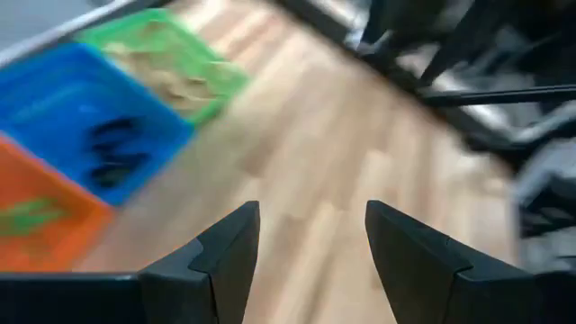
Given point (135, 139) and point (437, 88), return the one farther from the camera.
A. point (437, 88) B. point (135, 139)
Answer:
A.
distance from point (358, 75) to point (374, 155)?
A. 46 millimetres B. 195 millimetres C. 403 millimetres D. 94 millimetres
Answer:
B.
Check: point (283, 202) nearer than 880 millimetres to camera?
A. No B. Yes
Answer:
B.
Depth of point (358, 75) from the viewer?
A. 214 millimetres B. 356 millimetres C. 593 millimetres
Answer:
C.
